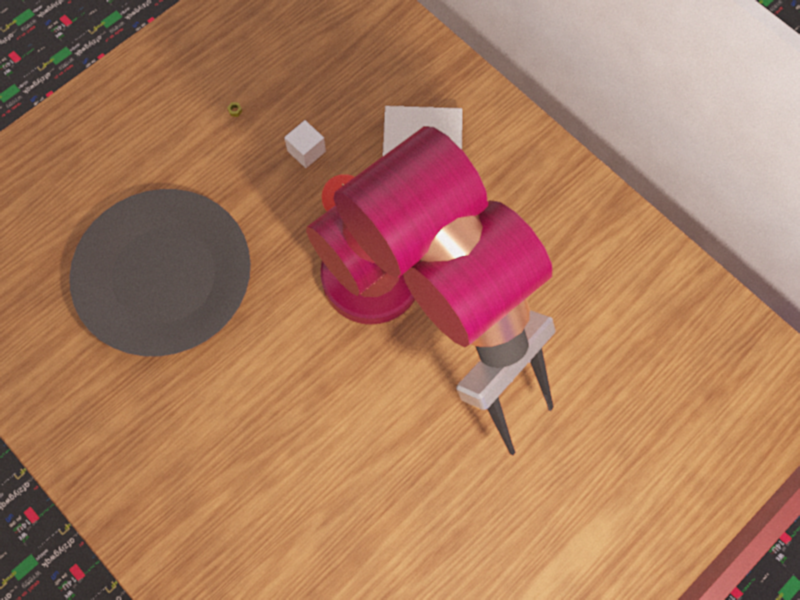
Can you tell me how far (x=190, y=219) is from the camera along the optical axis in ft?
4.492

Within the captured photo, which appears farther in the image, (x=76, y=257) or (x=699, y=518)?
(x=76, y=257)

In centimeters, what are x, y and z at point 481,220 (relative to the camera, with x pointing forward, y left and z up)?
(97.2, -8.5, 8.3)

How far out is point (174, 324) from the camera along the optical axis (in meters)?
1.318

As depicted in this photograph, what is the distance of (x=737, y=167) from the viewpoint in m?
1.378

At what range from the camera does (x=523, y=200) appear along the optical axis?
4.564 ft

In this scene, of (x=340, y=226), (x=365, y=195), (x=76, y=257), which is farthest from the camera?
(x=76, y=257)

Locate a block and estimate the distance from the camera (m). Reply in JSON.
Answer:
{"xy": [305, 144], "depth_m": 1.376}

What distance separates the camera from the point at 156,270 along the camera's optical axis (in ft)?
4.421

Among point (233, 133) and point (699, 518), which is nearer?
point (699, 518)

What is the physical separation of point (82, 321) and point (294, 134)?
1.337 feet

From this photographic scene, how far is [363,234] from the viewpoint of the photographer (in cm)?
96.5

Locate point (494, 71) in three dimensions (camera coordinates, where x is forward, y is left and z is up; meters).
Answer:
(1.468, -0.150, 0.362)

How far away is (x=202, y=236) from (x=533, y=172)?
505 millimetres

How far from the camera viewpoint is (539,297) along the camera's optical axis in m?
1.339

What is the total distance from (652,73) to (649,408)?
498mm

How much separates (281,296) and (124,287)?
0.227 m

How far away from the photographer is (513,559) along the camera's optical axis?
1214 millimetres
